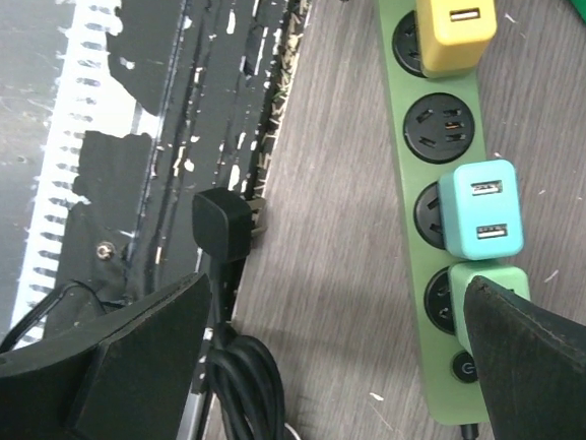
Ranking the socket at (438, 119) and the yellow plug at (456, 15) by depth, the farther comes out as the socket.
